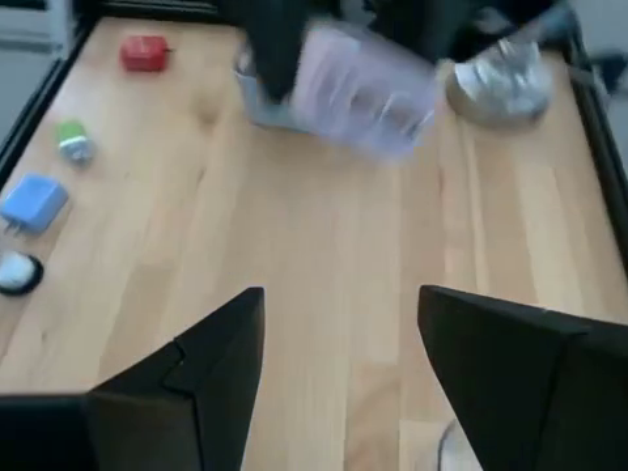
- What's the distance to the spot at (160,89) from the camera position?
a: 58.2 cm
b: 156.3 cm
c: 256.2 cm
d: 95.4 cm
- a
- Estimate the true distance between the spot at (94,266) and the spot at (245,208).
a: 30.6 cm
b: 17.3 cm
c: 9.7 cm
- b
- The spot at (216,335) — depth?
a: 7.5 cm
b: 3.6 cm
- a
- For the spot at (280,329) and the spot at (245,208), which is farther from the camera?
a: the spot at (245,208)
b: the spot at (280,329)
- a
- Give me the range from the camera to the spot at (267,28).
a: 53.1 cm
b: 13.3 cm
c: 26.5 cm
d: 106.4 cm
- b
